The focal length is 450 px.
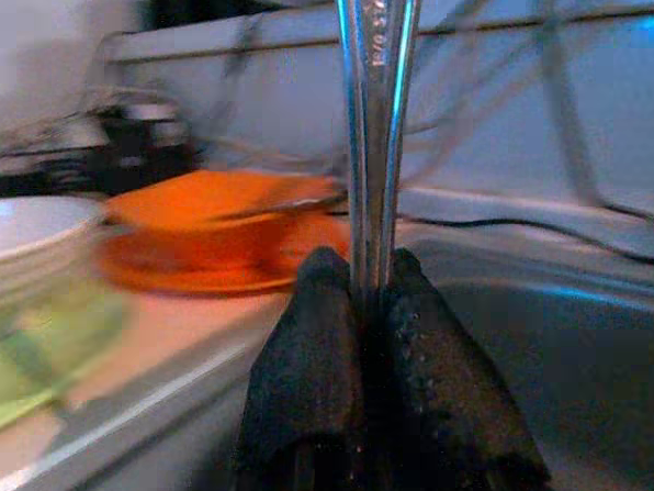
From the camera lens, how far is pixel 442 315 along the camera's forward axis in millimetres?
69

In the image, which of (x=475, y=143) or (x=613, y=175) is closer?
(x=613, y=175)

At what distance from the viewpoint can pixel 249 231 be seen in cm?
32.9

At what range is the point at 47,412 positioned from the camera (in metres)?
0.216

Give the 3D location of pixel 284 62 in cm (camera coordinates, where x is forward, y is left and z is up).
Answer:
(52.7, 5.2, 22.3)

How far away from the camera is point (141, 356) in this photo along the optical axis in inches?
10.23

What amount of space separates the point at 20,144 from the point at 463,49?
67.1cm

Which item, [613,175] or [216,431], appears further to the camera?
[613,175]

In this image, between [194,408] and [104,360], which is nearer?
[194,408]

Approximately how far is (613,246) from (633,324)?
0.088m

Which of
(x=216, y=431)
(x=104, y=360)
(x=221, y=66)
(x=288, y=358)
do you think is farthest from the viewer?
(x=221, y=66)

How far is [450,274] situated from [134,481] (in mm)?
268

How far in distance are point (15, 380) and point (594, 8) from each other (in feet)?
1.488

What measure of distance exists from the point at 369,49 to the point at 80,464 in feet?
0.652

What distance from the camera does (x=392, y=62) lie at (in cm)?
7.1

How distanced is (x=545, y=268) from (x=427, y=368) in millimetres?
342

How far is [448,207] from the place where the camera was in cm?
45.8

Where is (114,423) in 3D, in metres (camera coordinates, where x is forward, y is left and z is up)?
(0.208, 0.100, -0.084)

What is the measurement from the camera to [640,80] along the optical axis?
1.067 feet

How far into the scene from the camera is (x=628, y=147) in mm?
344

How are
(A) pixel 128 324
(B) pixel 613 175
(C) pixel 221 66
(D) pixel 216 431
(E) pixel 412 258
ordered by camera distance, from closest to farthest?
(E) pixel 412 258 → (D) pixel 216 431 → (A) pixel 128 324 → (B) pixel 613 175 → (C) pixel 221 66

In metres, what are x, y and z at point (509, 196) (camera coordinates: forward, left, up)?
(0.426, -0.180, 0.049)

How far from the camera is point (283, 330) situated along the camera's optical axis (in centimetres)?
6.9
